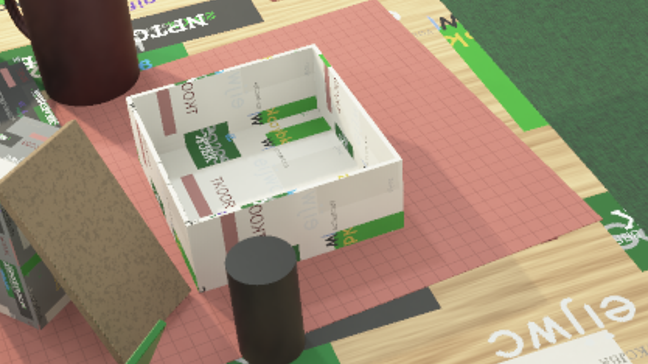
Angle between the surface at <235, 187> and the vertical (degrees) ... 90
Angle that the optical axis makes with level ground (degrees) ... 40
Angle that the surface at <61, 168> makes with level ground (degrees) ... 60
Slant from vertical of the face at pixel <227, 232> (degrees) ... 0
